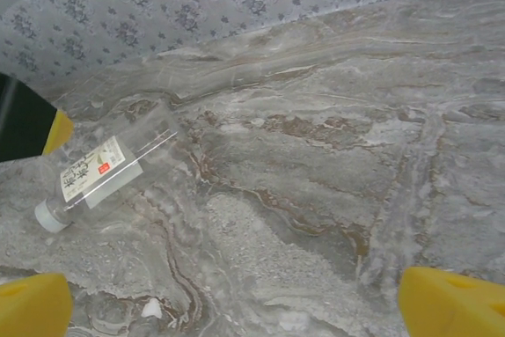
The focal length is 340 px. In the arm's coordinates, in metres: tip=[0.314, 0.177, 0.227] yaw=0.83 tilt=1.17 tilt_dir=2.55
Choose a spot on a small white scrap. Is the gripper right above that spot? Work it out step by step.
Small white scrap: pixel (152, 310)
Going straight down, the gripper lands: below the picture
Gap right in the picture ≈ -0.155 m
Gap up in the picture ≈ 0.064 m
Picture right, in the arm's axes = (cos(yaw), sin(yaw)) = (cos(0.83), sin(0.83)) = (0.675, 0.738)
Picture up, in the arm's axes = (-sin(yaw), cos(yaw)) = (-0.738, 0.675)
Move = gap right * picture right + gap up * picture up = -0.155 * (0.675, 0.738) + 0.064 * (-0.738, 0.675) = (-0.152, -0.071) m
Target = tip + move = (0.314, 0.177) + (-0.152, -0.071) = (0.162, 0.106) m
Length of the move = sqrt((-0.152)^2 + (-0.071)^2) = 0.168 m
Lined up (within 0.02 m)? 0.168 >= 0.02, so no
